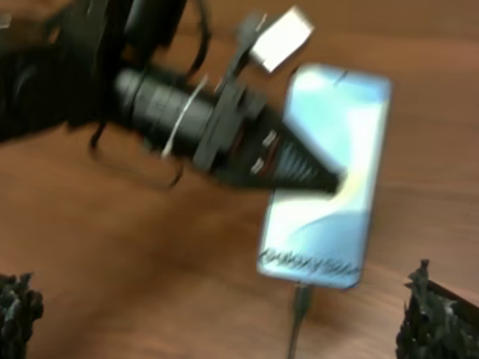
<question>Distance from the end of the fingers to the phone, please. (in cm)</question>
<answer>24.6</answer>
